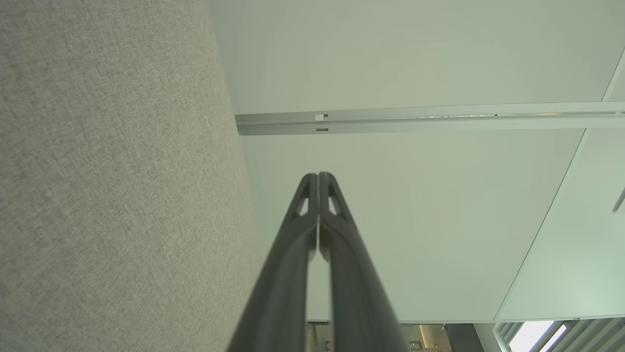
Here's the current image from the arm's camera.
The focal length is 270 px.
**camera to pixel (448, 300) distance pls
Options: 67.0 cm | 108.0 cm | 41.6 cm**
108.0 cm

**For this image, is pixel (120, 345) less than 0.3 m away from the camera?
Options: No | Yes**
Yes

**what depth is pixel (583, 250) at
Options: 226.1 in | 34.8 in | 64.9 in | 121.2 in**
34.8 in

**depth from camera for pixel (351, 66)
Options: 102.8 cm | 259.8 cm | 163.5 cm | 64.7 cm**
64.7 cm

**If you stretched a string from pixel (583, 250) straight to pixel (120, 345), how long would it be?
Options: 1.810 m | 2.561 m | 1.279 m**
1.279 m

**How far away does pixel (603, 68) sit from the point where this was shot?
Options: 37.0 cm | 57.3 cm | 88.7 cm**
57.3 cm

